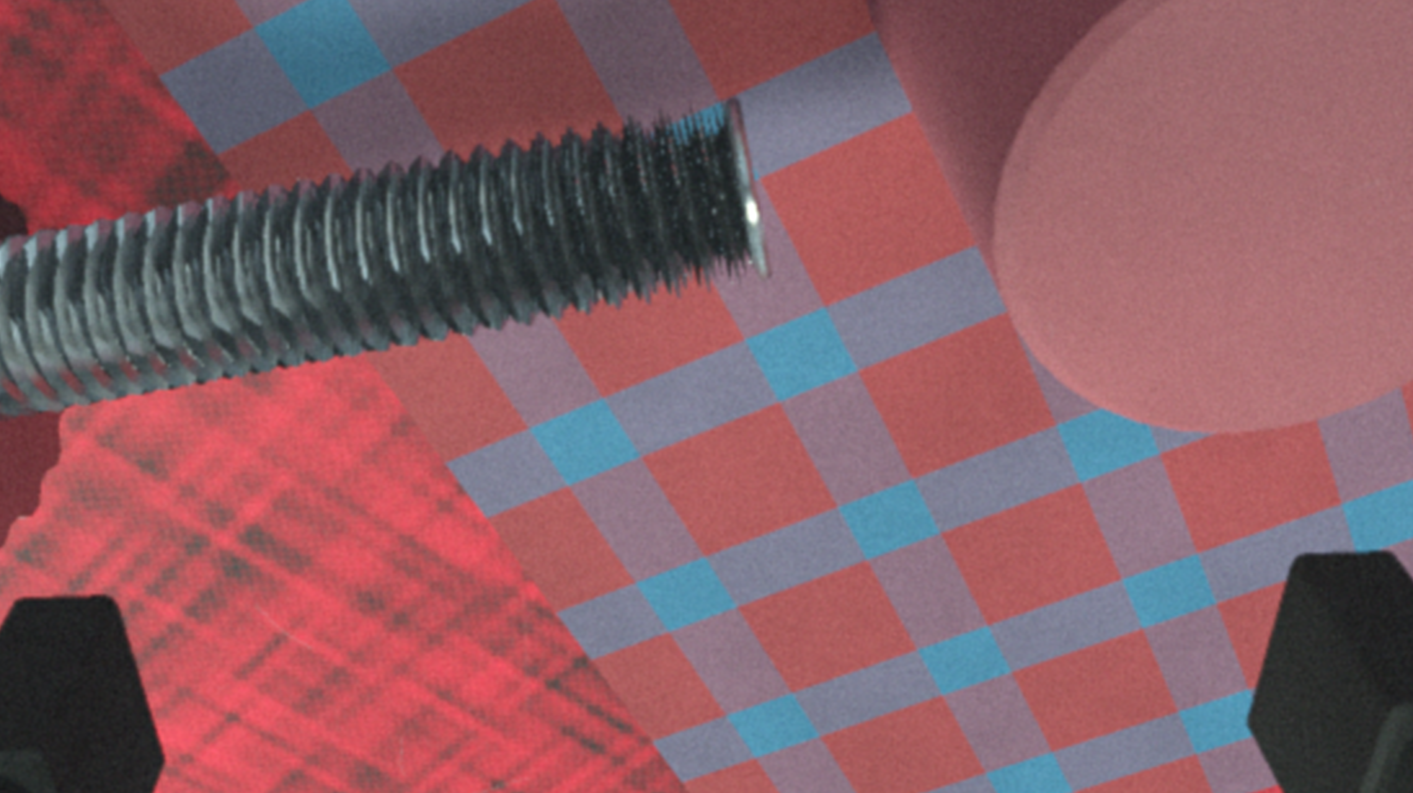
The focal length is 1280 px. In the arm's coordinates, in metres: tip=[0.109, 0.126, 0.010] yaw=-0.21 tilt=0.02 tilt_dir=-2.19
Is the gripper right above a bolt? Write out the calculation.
Bolt: pixel (195, 298)
Going straight down, the gripper lands at: (675, 210)
Gap right in the image ~ -0.050 m
Gap up in the image ~ 0.009 m, ignoring height (the point only appears below the landing spot because of the viewpoint)
Image right, in the arm's axes = (cos(yaw), sin(yaw)) = (cos(-0.21), sin(-0.21)) = (0.978, -0.208)
Image up, in the arm's axes = (-sin(yaw), cos(yaw)) = (0.208, 0.978)
Move = gap right * image right + gap up * image up = -0.050 * (0.978, -0.208) + 0.009 * (0.208, 0.978) = (-0.047, 0.019) m
Goal = tip + move = (0.109, 0.126) + (-0.047, 0.019) = (0.062, 0.145) m
Distance to move = sqrt((-0.047)**2 + 0.019**2) = 0.051 m
Lined up (within 0.02 m)? 0.051 >= 0.02, so no
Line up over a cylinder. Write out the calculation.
Cylinder: pixel (1184, 91)
Going straight down, the gripper lands at: (675, 210)
Gap right in the image ~ 0.032 m
Gap up in the image ~ 0.042 m
Image right, in the arm's axes = (cos(yaw), sin(yaw)) = (cos(-0.21), sin(-0.21)) = (0.978, -0.208)
Image up, in the arm's axes = (-sin(yaw), cos(yaw)) = (0.208, 0.978)
Move = gap right * image right + gap up * image up = 0.032 * (0.978, -0.208) + 0.042 * (0.208, 0.978) = (0.040, 0.034) m
Goal = tip + move = (0.109, 0.126) + (0.040, 0.034) = (0.149, 0.160) m
Distance to move = sqrt(0.040**2 + 0.034**2) = 0.052 m
Lined up before moving (within 0.02 m)? 0.052 >= 0.02, so no
